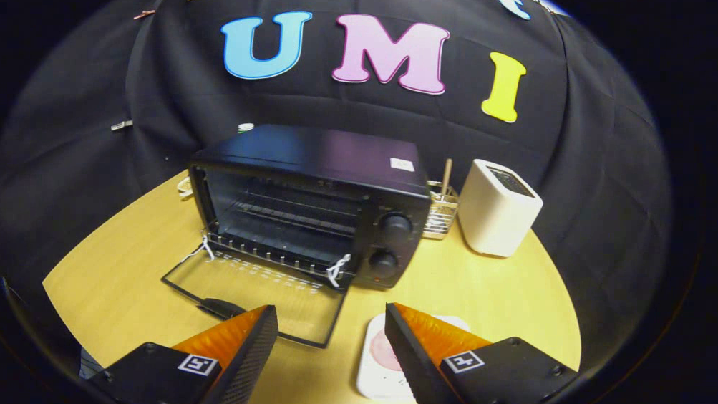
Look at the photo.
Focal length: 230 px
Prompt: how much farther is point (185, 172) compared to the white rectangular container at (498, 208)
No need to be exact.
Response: approx. 238 mm

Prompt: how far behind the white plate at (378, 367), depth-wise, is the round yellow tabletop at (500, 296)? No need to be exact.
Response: approx. 120 mm

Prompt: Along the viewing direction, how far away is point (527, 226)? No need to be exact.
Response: approx. 388 mm

